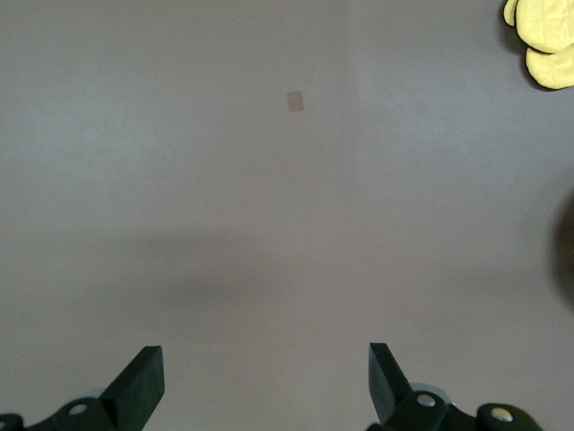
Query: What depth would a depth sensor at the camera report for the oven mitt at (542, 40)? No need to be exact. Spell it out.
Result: Fifty centimetres.
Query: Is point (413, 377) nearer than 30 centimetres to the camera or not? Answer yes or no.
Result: No.
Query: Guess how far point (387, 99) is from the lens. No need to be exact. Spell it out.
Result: Fifty-four centimetres.
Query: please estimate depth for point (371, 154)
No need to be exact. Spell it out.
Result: Fifty-five centimetres.
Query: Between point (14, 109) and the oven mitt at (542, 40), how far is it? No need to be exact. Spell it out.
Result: Eighty-four centimetres.
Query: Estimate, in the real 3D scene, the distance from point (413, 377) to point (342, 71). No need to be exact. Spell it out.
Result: Fifty-three centimetres.
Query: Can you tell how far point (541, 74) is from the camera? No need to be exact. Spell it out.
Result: Fifty-one centimetres.
